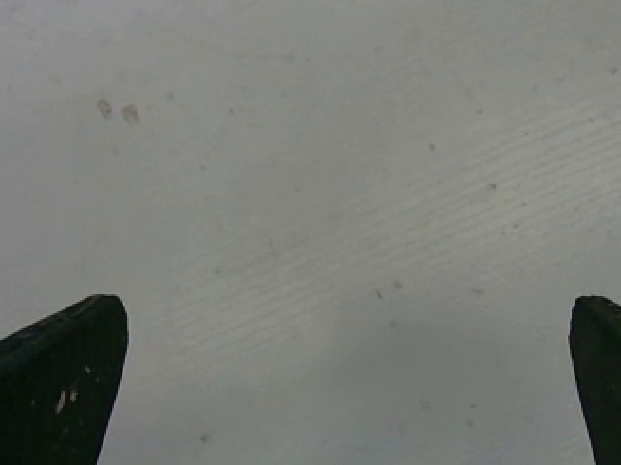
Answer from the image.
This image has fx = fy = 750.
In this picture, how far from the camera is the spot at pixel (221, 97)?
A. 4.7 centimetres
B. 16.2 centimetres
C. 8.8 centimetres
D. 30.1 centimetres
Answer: D.
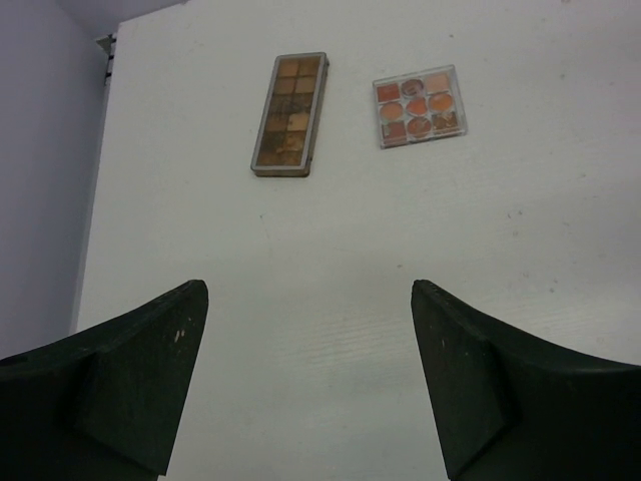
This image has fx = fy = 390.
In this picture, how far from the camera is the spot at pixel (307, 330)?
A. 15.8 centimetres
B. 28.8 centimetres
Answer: B.
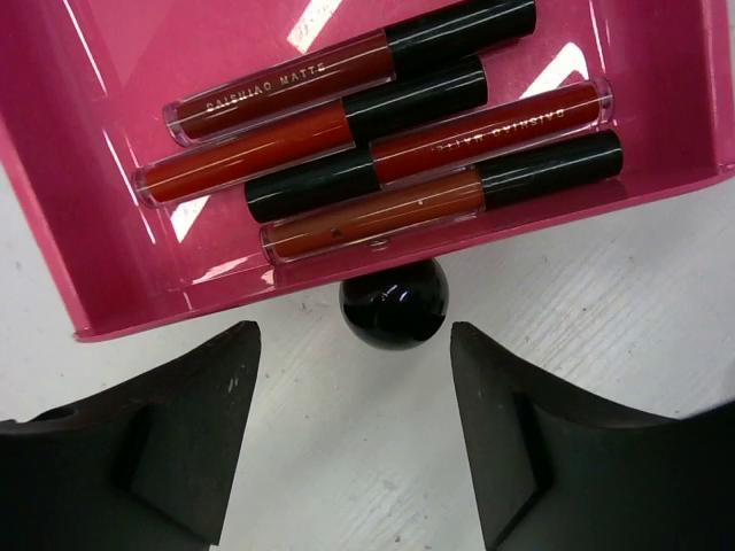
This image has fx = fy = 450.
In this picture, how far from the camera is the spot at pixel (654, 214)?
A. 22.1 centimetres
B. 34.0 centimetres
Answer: A.
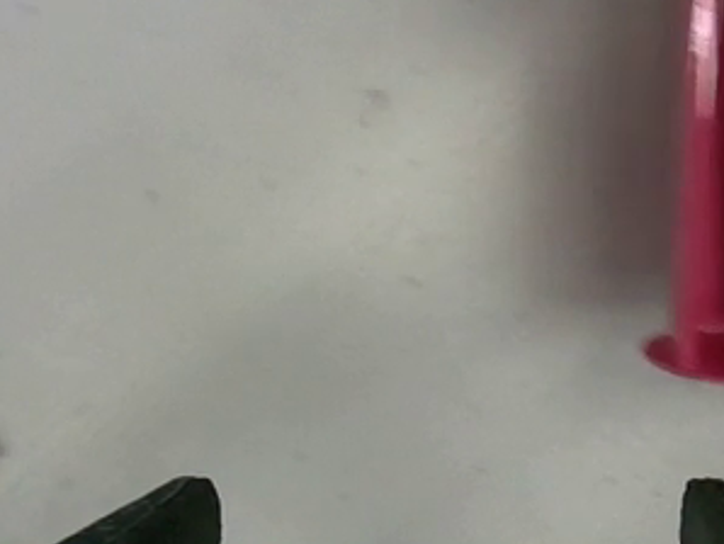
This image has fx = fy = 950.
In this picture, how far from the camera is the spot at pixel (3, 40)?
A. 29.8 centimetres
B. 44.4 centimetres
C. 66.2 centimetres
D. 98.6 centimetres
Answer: A.
